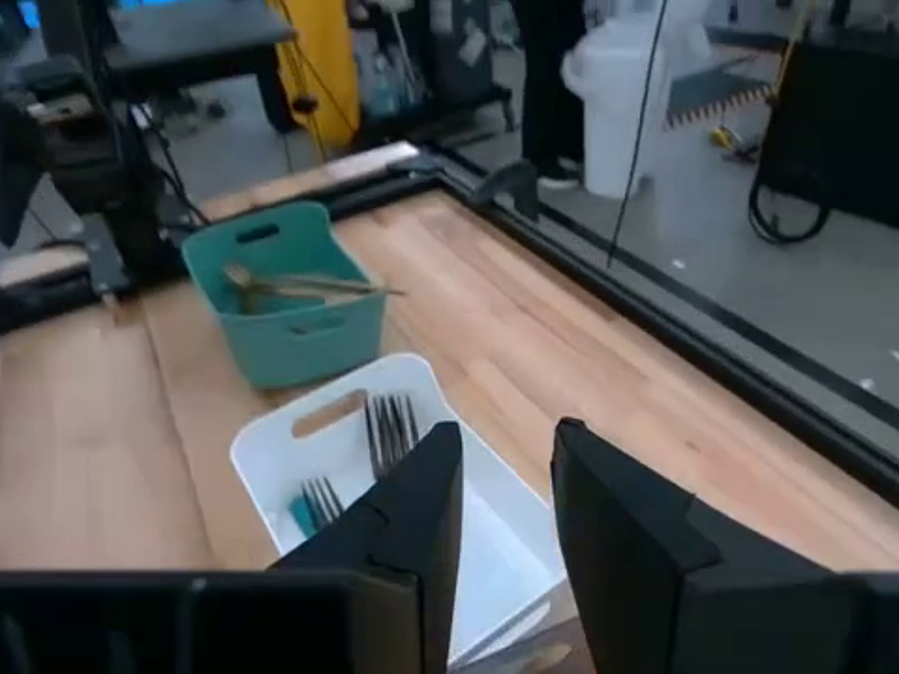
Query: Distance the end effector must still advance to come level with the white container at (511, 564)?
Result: About 20.6 centimeters, forward only.
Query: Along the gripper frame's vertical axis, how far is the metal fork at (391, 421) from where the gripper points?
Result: Shift 14.5 centimeters down.
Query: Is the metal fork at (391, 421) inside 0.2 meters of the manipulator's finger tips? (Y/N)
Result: N
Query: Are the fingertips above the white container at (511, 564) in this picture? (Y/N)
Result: Y.
